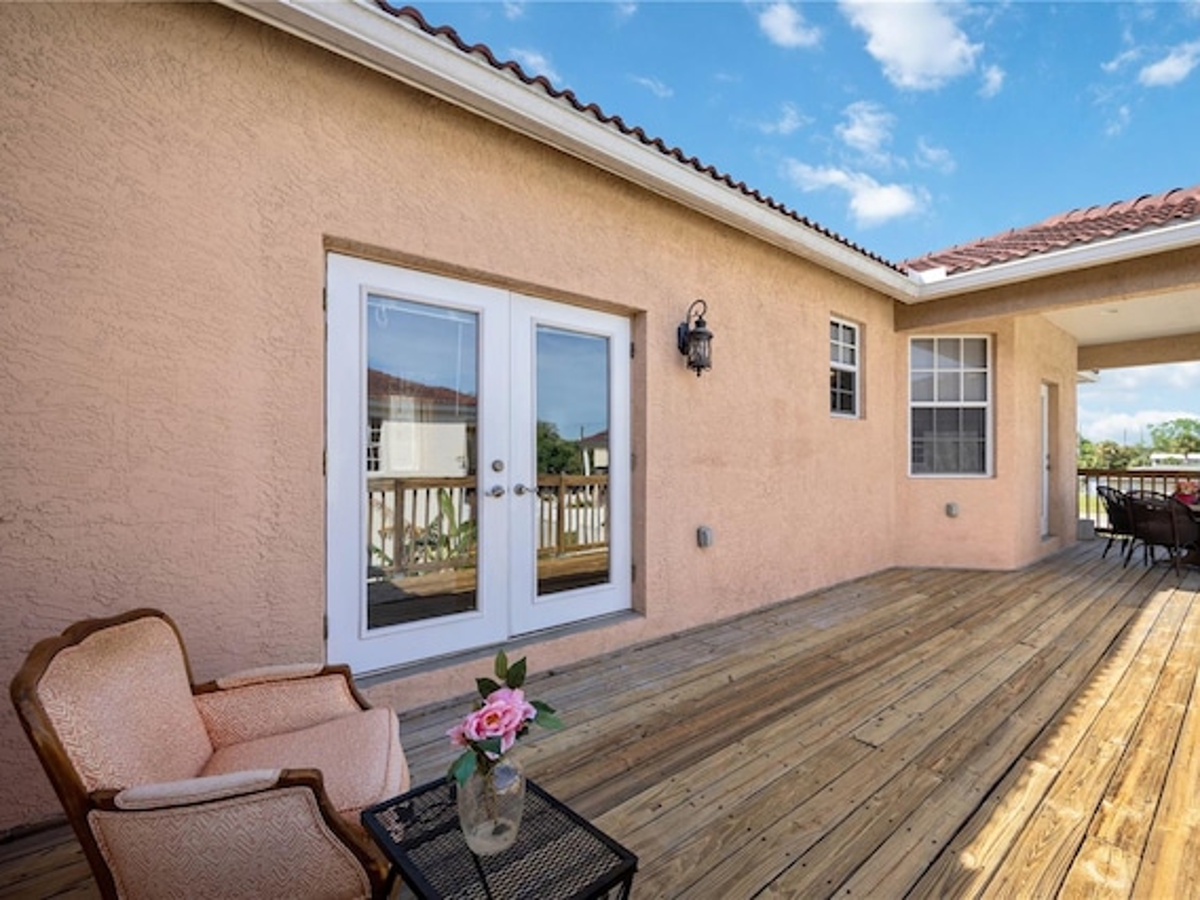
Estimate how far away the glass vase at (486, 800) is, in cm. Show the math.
Endpoints: (498, 761), (498, 854)
Actual size: about 22.5 cm
Size in the image = 854 - 761 = 93 px
Focal length: about 560 px
Distance = focal length * actual size / size in the image = 560 * 22.5 / 93 = 135.5 cm
